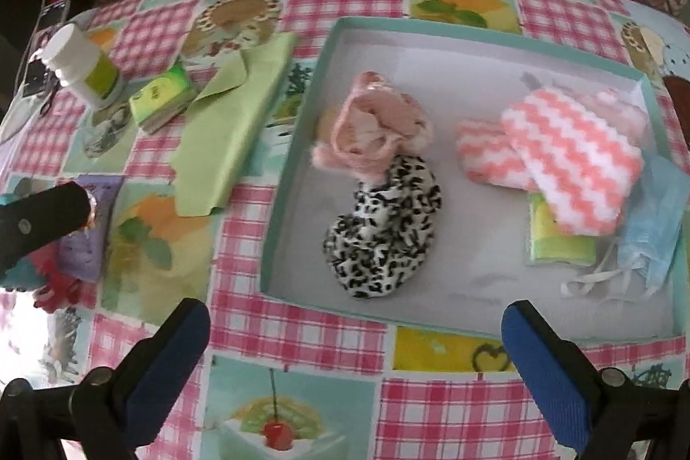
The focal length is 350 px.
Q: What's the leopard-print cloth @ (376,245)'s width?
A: 2.1 inches.
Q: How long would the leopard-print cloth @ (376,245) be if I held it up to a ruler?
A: 3.5 inches.
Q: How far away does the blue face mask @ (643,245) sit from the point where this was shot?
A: 6.7 inches.
